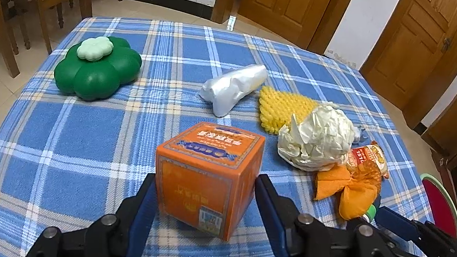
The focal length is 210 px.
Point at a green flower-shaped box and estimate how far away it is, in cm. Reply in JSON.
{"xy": [95, 71], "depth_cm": 17.2}
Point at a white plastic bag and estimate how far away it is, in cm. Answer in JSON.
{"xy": [233, 88], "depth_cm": 19.5}
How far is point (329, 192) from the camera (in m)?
0.155
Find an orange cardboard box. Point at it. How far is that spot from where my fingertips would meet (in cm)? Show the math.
Where the fingertips would meet: pixel (209, 179), depth ≈ 13.1 cm
Orange cardboard box: pixel (209, 171), depth ≈ 9.2 cm
Forward = object depth − fingertip depth = 9.2 − 13.1 = -3.9 cm
Right of the fingertips ≈ 0.0 cm
Down from the fingertips ≈ -1.4 cm
Distance = √(forward² + right² + down²) = √((-3.9)² + 0.0² + (-1.4)²) = 4.1 cm
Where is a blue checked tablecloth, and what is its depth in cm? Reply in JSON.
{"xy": [74, 144], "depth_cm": 15.0}
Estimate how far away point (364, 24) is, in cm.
117.0
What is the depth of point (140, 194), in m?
0.094
